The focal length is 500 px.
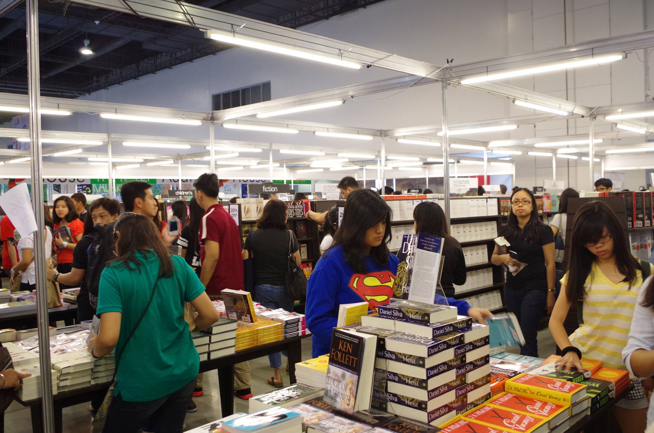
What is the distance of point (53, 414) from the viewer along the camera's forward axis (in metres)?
2.59

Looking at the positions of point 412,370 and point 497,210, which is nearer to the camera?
point 412,370

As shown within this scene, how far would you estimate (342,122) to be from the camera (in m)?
18.0

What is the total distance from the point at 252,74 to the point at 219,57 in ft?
6.60

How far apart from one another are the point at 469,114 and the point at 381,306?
13951 millimetres

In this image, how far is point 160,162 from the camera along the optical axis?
17.6m

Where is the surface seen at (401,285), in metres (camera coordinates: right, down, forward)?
(0.31, 0.29, 2.10)

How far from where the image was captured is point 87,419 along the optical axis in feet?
14.1

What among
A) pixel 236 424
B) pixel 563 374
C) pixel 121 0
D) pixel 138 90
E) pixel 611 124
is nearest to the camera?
pixel 236 424

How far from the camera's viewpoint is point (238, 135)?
20.8 meters

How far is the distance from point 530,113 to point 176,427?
47.8 feet

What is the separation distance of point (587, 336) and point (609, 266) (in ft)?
1.21

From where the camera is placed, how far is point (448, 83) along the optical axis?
6568mm

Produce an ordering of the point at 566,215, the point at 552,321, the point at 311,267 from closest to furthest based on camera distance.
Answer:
the point at 552,321
the point at 566,215
the point at 311,267

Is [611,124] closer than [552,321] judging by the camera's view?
No

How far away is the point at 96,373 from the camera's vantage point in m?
2.82

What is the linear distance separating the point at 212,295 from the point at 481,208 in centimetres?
420

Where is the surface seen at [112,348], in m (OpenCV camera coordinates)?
(-1.01, 0.62, 2.36)

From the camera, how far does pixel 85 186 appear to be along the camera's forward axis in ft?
51.6

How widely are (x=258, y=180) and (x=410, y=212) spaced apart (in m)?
12.7

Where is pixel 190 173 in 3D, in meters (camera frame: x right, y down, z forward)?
(-4.99, -1.57, 18.31)

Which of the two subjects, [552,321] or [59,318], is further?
[59,318]

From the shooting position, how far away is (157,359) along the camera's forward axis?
239cm
